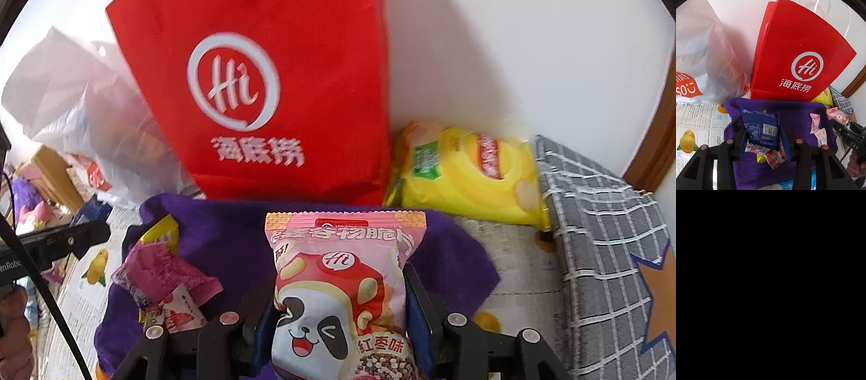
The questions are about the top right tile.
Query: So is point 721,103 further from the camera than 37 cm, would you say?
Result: No
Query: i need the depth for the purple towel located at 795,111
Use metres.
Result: 0.29
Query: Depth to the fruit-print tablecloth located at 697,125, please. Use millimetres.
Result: 166
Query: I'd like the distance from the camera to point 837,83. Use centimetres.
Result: 46
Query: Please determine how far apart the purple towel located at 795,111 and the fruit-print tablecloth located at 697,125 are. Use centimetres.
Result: 30
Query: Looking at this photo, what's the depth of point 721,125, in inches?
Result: 8
